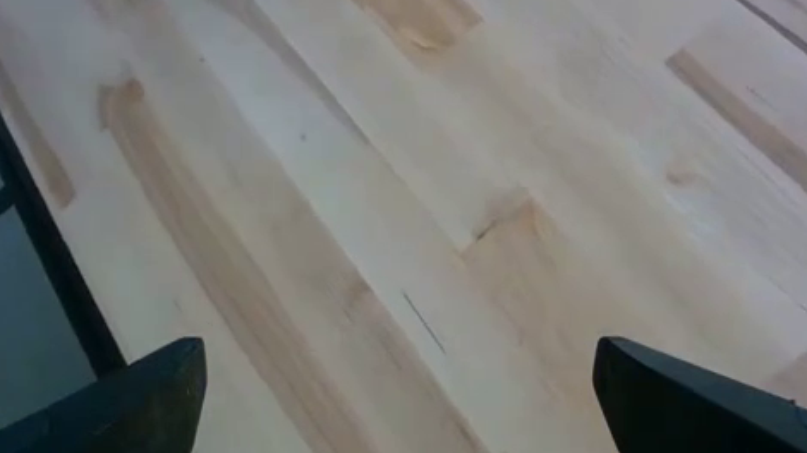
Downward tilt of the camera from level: 70 degrees
